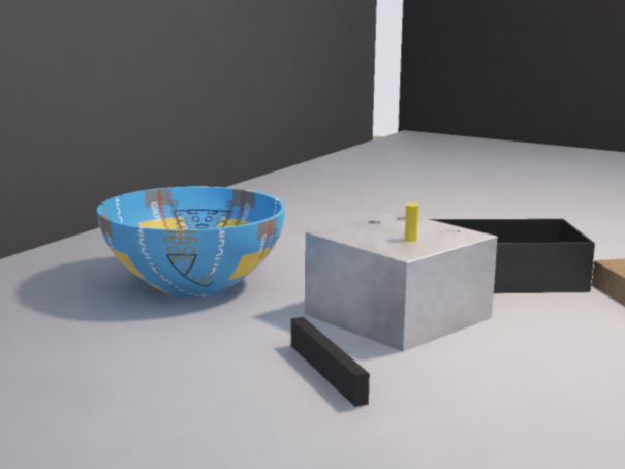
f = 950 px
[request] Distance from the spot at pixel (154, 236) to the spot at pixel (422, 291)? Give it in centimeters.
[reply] 23.7 cm
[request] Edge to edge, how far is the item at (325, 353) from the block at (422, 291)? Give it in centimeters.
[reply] 4.9 cm
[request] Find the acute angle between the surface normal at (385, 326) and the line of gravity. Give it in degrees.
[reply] 90°
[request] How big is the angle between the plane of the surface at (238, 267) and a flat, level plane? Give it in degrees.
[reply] 54°
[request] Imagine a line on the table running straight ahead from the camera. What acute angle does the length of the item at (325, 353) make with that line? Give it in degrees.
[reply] 23°
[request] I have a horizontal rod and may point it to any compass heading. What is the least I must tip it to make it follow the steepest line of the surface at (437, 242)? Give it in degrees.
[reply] 0°
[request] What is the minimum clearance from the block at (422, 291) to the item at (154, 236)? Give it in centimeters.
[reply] 4.3 cm
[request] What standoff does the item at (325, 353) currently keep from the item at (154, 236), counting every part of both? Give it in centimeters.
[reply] 10.0 cm
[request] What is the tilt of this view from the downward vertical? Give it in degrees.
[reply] 75°
